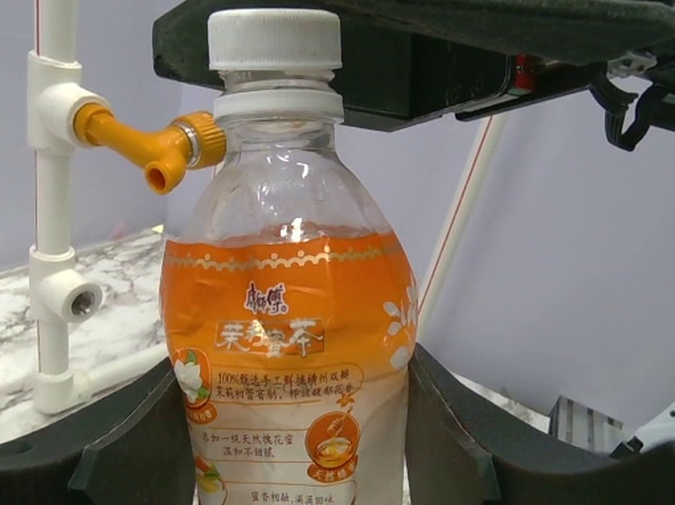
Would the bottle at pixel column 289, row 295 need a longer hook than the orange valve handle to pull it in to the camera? No
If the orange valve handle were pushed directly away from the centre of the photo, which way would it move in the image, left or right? Left
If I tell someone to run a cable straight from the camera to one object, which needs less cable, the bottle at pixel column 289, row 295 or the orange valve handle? The bottle
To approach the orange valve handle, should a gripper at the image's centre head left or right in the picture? Left
